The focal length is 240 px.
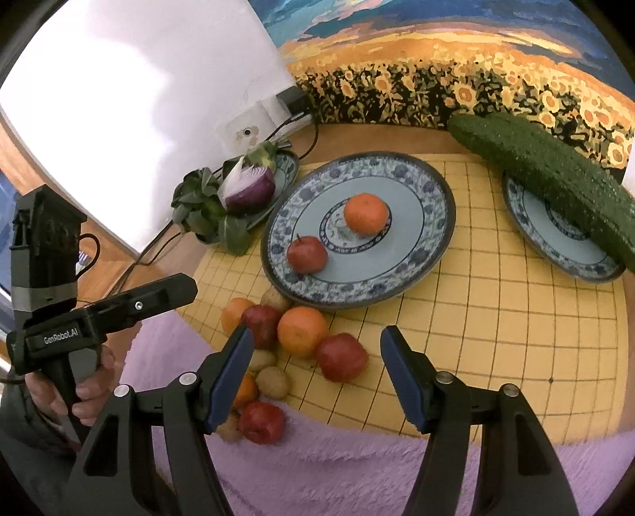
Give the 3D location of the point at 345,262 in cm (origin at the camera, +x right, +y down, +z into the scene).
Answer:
(2.2, -0.3, 19.5)

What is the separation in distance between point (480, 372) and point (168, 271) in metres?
0.42

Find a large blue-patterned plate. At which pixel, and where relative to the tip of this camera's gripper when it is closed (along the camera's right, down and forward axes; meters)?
[397, 167], offset (0.078, -0.135, 0.091)

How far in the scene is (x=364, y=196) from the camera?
185mm

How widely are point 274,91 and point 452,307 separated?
1.374ft

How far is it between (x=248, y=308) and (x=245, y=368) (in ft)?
0.25

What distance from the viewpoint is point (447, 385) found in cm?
6.8

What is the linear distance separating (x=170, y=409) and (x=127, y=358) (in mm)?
334

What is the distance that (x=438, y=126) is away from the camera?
249 mm

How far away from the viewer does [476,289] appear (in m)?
0.14

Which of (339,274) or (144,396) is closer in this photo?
(144,396)

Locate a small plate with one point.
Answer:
(556,242)

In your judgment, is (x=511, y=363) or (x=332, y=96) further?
(x=332, y=96)

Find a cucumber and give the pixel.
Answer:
(556, 175)

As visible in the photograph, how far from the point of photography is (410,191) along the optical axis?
0.20 m

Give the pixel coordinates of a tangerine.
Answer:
[365,212]

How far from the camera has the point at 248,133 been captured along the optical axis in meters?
0.38

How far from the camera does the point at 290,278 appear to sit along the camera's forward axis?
201 millimetres

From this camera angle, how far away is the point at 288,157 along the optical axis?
0.32m

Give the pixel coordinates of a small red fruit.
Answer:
(306,254)

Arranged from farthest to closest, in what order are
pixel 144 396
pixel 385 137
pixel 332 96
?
pixel 332 96
pixel 385 137
pixel 144 396

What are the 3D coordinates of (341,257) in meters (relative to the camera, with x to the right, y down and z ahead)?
(0.019, -0.007, 0.199)
